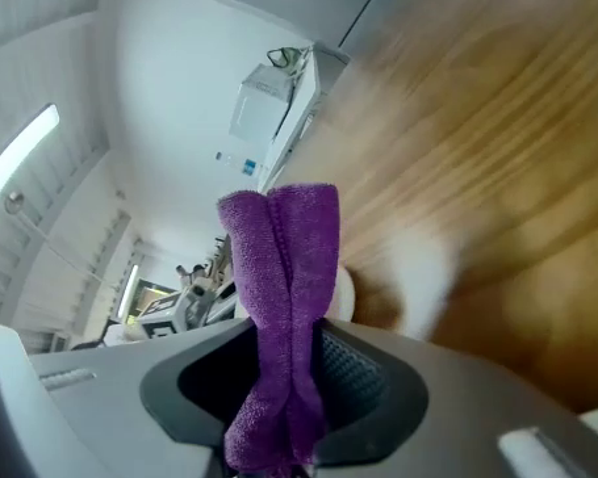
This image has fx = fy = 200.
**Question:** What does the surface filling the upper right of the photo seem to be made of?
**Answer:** Wood, or something wood-patterned

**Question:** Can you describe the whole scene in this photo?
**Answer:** A gripper holds a fuzzy purple cloth in front of a wood-grain surface, with the view tilted sharply. Behind it is a white room with bright strip lights, a ribbed ceiling or wall, and some pale equipment and boxes in the background.

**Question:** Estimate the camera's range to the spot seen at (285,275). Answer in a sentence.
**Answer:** It's 3.6 inches away.

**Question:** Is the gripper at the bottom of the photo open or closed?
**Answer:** It looks closed

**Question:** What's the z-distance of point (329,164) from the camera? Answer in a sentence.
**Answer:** I'd say 12.8 inches.

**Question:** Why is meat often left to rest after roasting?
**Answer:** Resting lets the juices settle back into the meat, so less runs out when it is carved.

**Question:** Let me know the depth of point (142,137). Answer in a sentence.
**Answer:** The camera is 73.8 inches from point (142,137).

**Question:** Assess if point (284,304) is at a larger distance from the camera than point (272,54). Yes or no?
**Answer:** No

